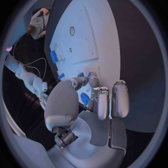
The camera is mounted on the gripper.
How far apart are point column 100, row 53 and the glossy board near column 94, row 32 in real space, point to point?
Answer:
4.2 cm
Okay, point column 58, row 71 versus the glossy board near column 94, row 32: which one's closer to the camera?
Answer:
the glossy board near column 94, row 32
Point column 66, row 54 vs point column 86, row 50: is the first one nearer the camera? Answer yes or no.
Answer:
no
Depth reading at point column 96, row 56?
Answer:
10.2 cm
